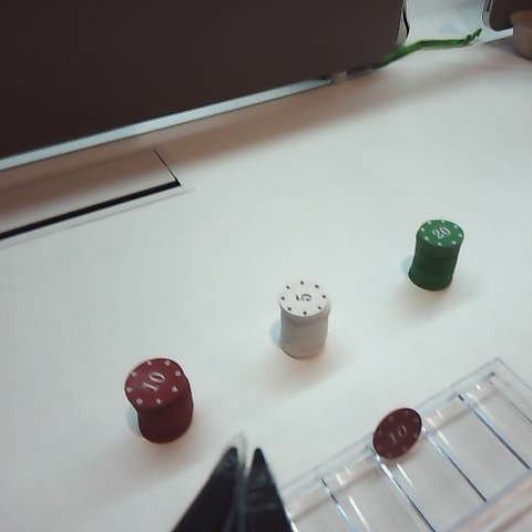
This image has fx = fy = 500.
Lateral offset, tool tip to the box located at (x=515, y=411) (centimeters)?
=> right: 17.4
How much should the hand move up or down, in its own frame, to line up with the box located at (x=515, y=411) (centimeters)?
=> down: 19.7
